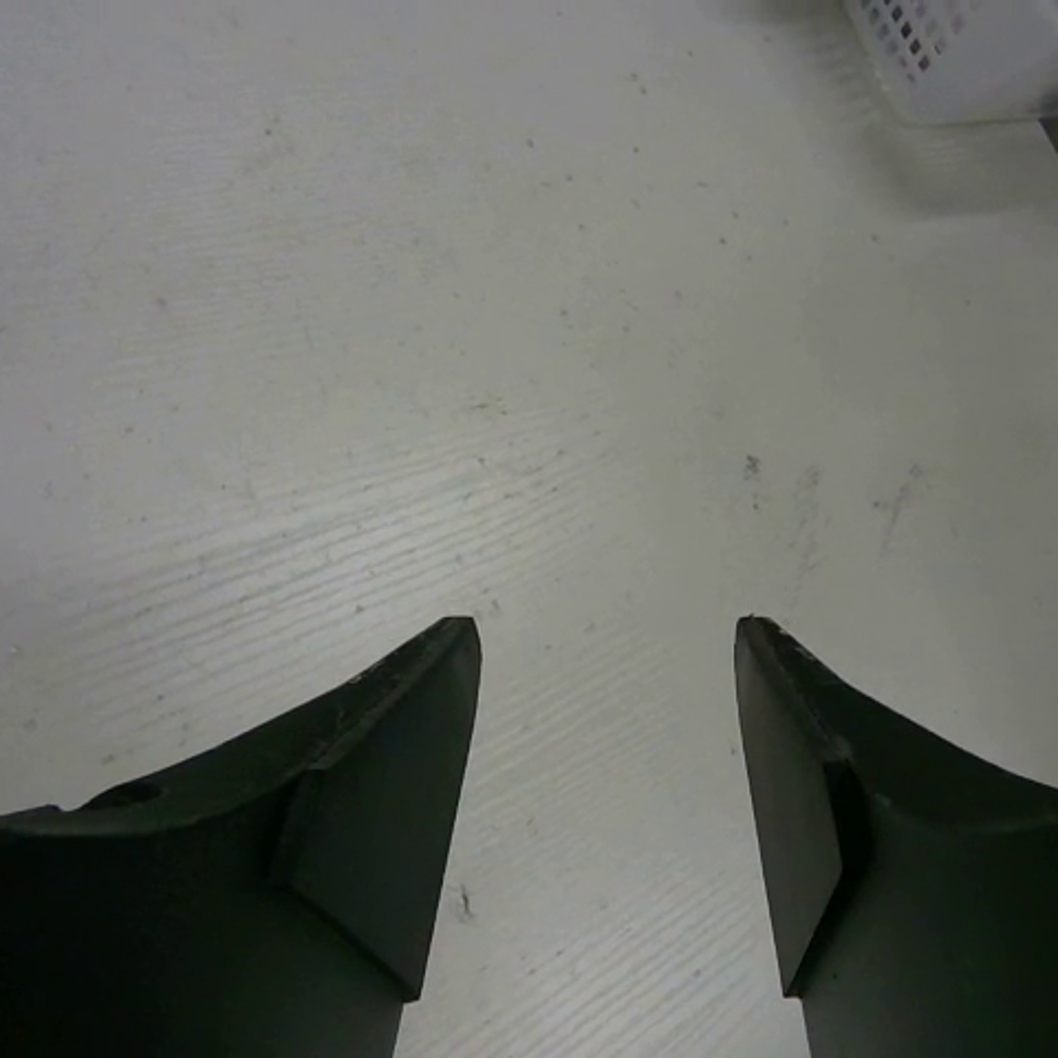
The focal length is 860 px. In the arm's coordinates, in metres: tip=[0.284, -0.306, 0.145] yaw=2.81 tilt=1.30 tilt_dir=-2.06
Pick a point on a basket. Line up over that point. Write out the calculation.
Basket: pixel (957, 60)
Where the gripper would land: (398, 741)
Error right in the picture: about 0.240 m
Error up in the picture: about 0.356 m
Picture right, in the arm's axes = (cos(yaw), sin(yaw)) = (cos(2.81), sin(2.81)) = (-0.946, 0.326)
Picture up, in the arm's axes = (-sin(yaw), cos(yaw)) = (-0.326, -0.946)
Move = error right * picture right + error up * picture up = 0.240 * (-0.946, 0.326) + 0.356 * (-0.326, -0.946) = (-0.343, -0.259) m
Target = tip + move = (0.284, -0.306) + (-0.343, -0.259) = (-0.059, -0.565) m
Length of the move = sqrt((-0.343)^2 + (-0.259)^2) = 0.430 m
Already lined up (within 0.02 m)? 0.430 >= 0.02, so no
